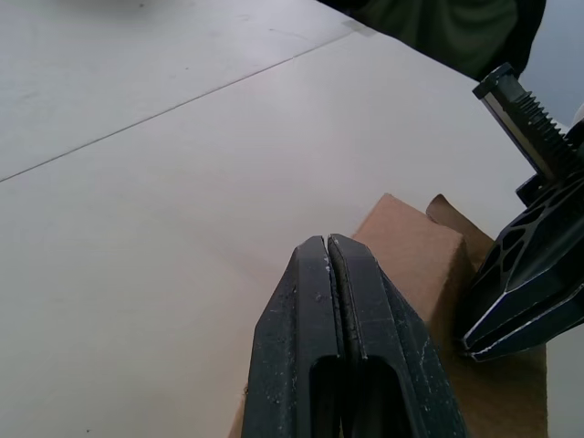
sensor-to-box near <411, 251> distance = 115 millimeters.
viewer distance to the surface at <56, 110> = 247 millimeters.
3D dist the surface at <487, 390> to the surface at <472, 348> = 12 millimeters.
